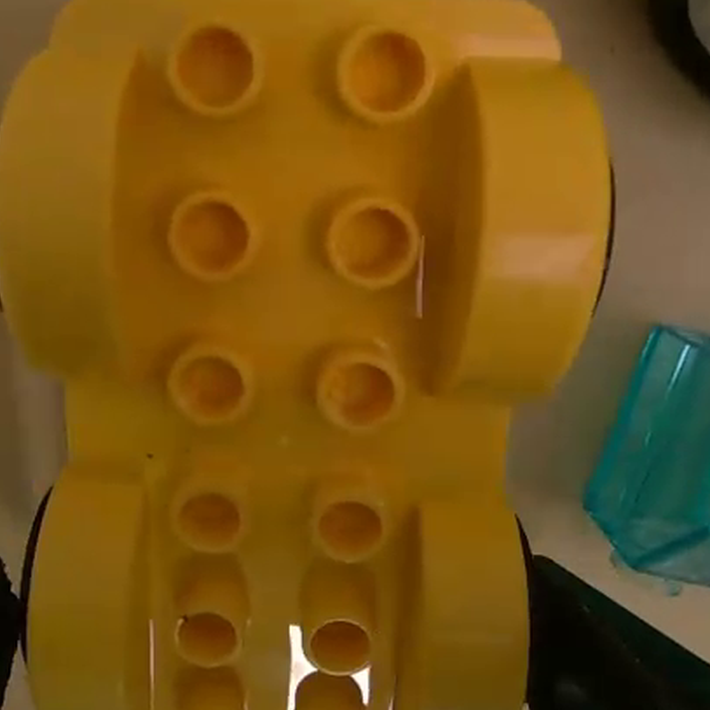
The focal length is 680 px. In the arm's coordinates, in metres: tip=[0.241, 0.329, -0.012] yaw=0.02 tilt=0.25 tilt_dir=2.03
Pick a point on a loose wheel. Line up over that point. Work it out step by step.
Loose wheel: at (675, 16)
Spot straight below the gripper: (259, 593)
Gap right in the image ≈ 0.047 m
Gap up in the image ≈ 0.074 m
Image right, in the arm's axes = (cos(yaw), sin(yaw)) = (cos(0.02), sin(0.02)) = (1.000, 0.020)
Image up, in the arm's axes = (-sin(yaw), cos(yaw)) = (-0.020, 1.000)
Move = gap right * image right + gap up * image up = 0.047 * (1.000, 0.020) + 0.074 * (-0.020, 1.000) = (0.046, 0.075) m
Target = tip + move = (0.241, 0.329) + (0.046, 0.075) = (0.287, 0.404) m
Distance to move = sqrt(0.046^2 + 0.075^2) = 0.088 m
Lined up before moving (within 0.02 m)? 0.088 >= 0.02, so no
